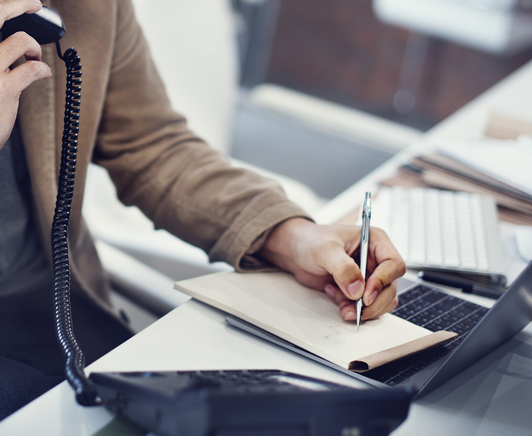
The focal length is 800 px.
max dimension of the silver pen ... 5.2 in.
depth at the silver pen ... 30.6 in.
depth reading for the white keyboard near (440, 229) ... 37.7 in.
